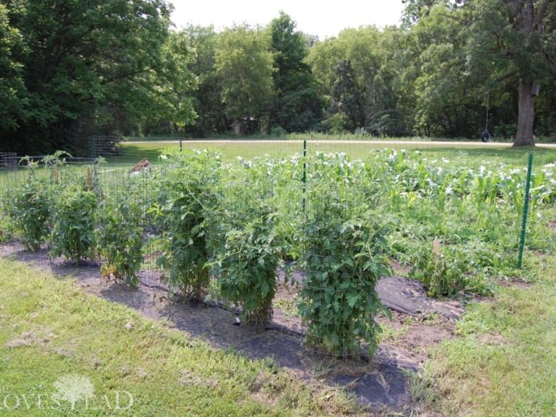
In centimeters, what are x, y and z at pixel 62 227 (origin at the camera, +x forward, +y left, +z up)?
(541, 250, -22)

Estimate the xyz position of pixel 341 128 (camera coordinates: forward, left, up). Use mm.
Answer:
(41563, -5756, 7179)

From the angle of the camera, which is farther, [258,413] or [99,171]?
[99,171]

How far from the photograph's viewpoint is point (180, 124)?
84.5 feet

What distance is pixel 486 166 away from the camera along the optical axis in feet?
31.9

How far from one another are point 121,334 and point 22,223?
10.2ft

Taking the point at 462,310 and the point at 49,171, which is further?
the point at 49,171

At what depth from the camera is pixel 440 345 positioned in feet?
12.3

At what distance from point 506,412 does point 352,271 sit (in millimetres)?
1276

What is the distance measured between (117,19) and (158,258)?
1905 centimetres

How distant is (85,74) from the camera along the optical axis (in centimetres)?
2083

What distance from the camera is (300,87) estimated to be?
4633 cm

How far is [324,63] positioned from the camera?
45115 mm

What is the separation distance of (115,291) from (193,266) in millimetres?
1178

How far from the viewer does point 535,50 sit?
20365 mm

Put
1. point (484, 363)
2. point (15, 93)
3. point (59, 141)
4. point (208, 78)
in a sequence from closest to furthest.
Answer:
point (484, 363)
point (15, 93)
point (59, 141)
point (208, 78)

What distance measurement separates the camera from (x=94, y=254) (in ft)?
18.8

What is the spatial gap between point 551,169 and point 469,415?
887cm

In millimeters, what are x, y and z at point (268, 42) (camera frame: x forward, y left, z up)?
(43528, 873, 15616)

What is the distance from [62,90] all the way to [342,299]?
792 inches

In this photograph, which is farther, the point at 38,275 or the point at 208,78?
the point at 208,78

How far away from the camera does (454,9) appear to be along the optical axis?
75.7 ft

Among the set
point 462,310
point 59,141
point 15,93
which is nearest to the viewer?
point 462,310
